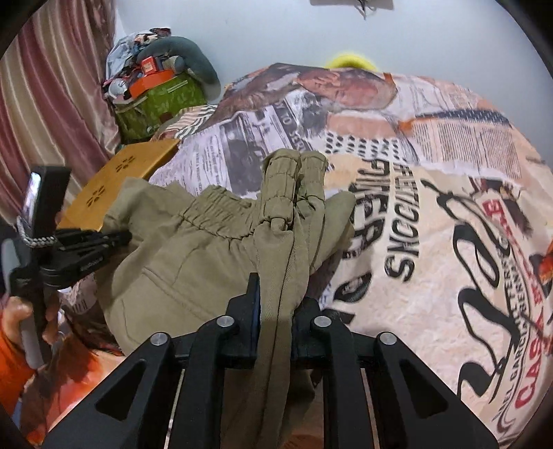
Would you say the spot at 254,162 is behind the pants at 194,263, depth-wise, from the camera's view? Yes
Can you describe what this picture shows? A gripper's dark jaws are in front of a bunched-up olive garment on a patterned bed cover, with another gripper device held by a hand at the left and a pile of items behind.
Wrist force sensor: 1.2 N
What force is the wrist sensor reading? The wrist force sensor reads 1.2 N.
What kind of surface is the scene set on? A bed with a patterned cover
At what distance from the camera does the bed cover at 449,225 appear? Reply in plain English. About 0.122 m.
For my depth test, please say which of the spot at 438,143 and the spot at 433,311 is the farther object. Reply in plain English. It's the spot at 438,143.
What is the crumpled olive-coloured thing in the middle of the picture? It is a piece of clothing that looks like a pair of trousers.
